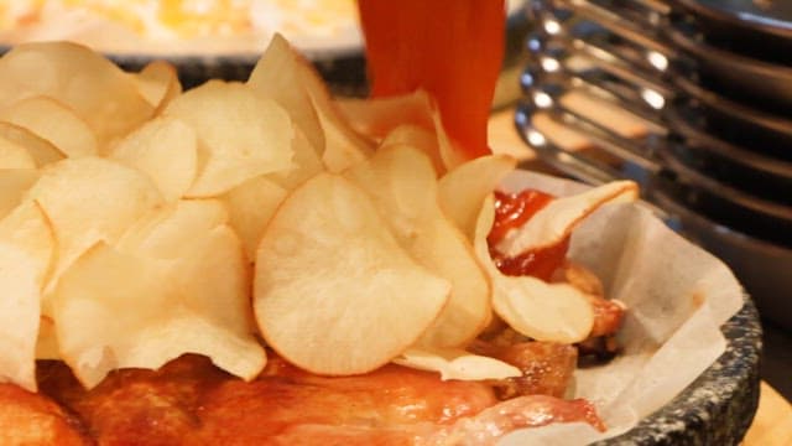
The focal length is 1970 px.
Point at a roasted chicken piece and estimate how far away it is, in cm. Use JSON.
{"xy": [532, 366], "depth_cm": 46.7}
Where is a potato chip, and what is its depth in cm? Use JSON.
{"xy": [150, 314], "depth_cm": 44.9}
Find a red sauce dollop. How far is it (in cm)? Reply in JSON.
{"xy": [515, 219], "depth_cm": 51.8}
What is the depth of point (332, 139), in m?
0.502
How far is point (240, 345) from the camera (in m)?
0.449
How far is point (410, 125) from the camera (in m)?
0.501
